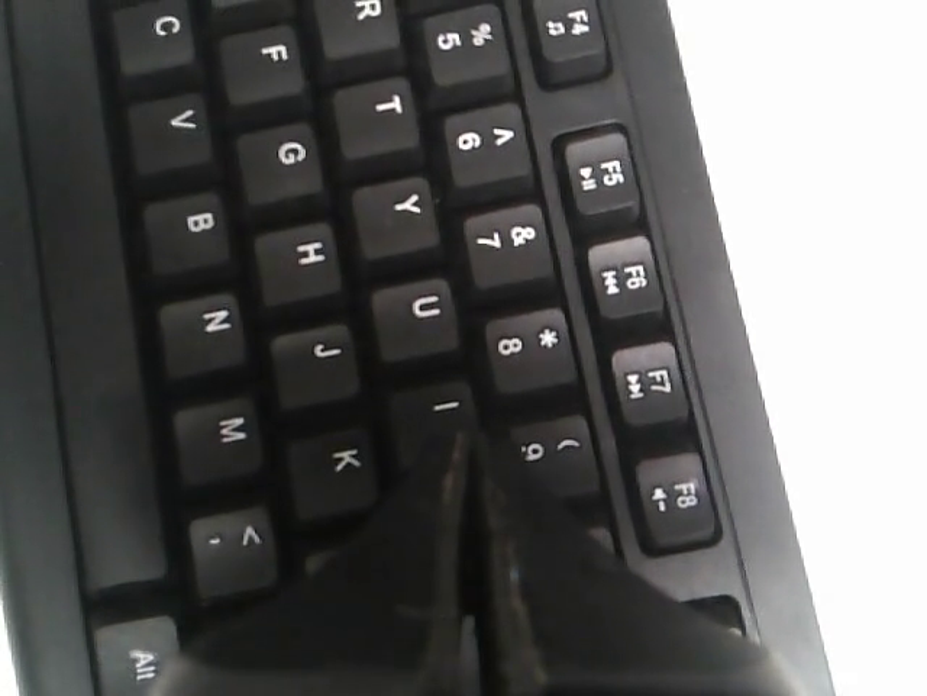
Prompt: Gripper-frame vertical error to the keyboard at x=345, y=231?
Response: 43 mm up

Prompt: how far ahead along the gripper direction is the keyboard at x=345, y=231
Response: 27 mm

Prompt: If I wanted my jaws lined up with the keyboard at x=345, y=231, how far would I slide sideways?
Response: 22 mm left

